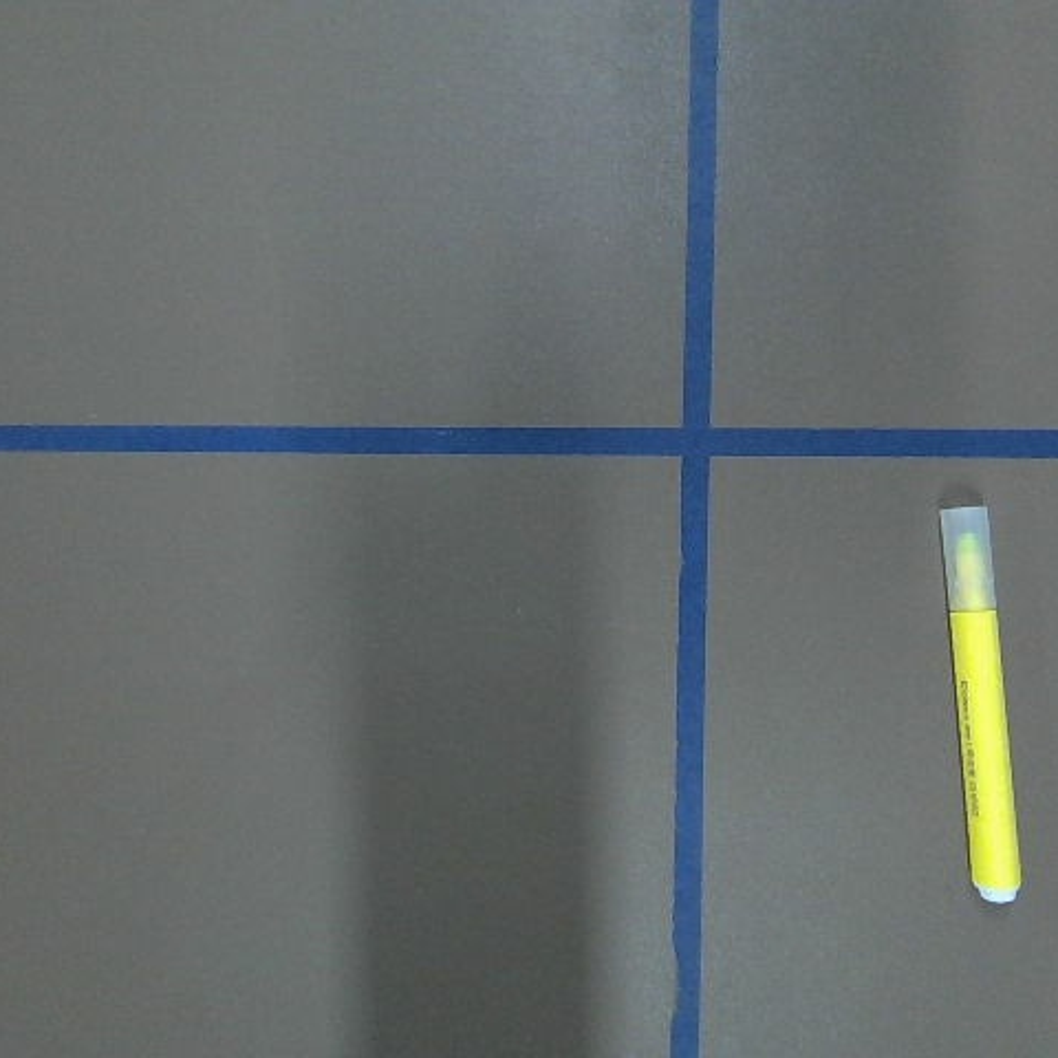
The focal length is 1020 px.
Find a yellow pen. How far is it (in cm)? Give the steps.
Location: (984, 750)
Opposite edges: (962, 509), (998, 901)
Size in pixels = sqrt((998 - 962)^2 + (901 - 509)^2) = 394 px
Actual size ≈ 13.3 cm
Depth = focal length * actual size / size in pixels = 1020 * 13.3 / 394 = 34.4 cm
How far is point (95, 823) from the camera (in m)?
0.388
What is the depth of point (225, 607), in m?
0.385
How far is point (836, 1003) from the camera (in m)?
0.359
